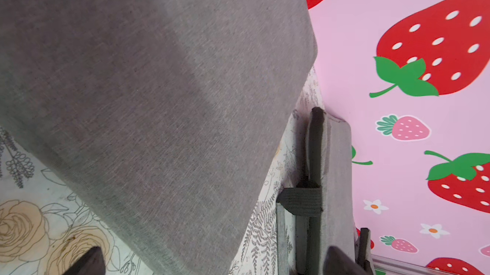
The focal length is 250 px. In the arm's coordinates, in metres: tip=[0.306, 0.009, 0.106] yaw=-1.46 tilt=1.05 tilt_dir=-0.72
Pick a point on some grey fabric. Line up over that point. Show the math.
Grey fabric: at (109, 12)
Going straight down, the gripper lands at: (124, 226)
Gap right in the image ≈ -0.024 m
Gap up in the image ≈ 0.103 m
Image right, in the arm's axes = (cos(yaw), sin(yaw)) = (cos(-1.46), sin(-1.46)) = (0.111, -0.994)
Image up, in the arm's axes = (-sin(yaw), cos(yaw)) = (0.994, 0.111)
Move = gap right · image right + gap up · image up = -0.024 · (0.111, -0.994) + 0.103 · (0.994, 0.111) = (0.100, 0.035) m
New position = tip + move = (0.306, 0.009) + (0.100, 0.035) = (0.406, 0.044) m
Distance to move = √(0.100² + 0.035²) = 0.106 m
Lined up to begin with (within 0.02 m)? 0.106 ≥ 0.02, so no
